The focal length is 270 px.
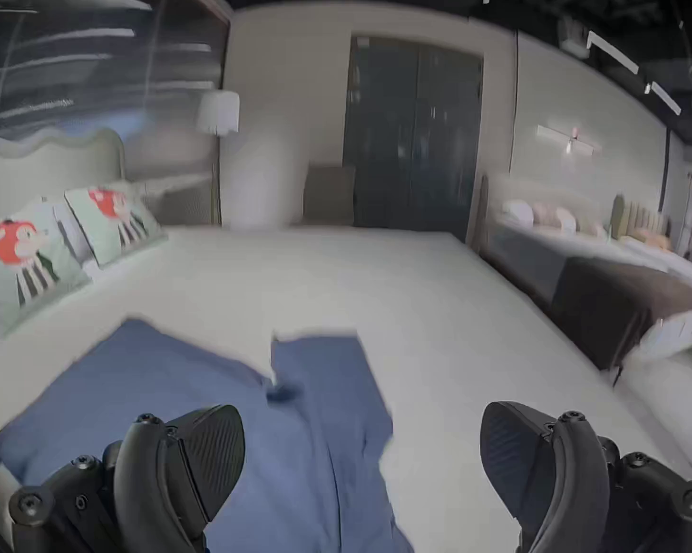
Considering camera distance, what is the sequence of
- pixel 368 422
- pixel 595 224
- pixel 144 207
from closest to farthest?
pixel 368 422 → pixel 144 207 → pixel 595 224

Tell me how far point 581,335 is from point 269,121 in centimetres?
321.4

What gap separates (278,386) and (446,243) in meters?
1.062

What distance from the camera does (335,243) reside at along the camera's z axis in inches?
44.07

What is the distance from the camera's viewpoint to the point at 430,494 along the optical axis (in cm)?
22.3

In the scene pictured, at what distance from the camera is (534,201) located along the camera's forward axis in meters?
2.445

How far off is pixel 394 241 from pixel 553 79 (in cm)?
333.9

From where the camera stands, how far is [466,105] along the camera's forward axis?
235.2 centimetres

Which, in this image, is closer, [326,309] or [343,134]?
[326,309]

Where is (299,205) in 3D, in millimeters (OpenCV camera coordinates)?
(-503, -752, 2808)

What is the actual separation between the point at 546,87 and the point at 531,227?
197.9cm

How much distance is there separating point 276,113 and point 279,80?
37.7 centimetres

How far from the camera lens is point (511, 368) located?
1.352 feet

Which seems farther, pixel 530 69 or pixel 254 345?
pixel 530 69

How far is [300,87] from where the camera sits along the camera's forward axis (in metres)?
2.347

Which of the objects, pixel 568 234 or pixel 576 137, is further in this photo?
pixel 576 137

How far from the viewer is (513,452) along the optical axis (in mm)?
71

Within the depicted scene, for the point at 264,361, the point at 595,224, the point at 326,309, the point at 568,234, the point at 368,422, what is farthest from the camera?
the point at 595,224

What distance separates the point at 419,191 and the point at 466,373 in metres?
2.658

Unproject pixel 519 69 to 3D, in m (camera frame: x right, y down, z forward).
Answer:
(1.927, -2.432, 2.068)

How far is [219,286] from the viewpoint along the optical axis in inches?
27.20

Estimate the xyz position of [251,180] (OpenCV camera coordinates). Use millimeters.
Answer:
(-1023, -1021, 2686)

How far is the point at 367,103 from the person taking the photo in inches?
95.09
